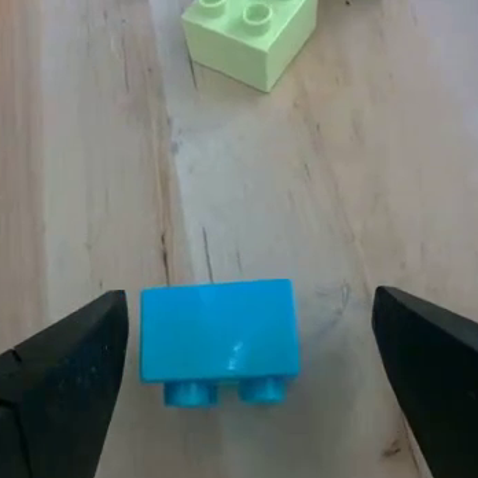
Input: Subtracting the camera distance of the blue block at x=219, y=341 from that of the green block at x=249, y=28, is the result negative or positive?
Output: positive
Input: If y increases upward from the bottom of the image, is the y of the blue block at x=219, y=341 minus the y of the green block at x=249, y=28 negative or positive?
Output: negative
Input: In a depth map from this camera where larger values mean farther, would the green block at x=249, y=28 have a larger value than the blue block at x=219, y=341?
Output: yes
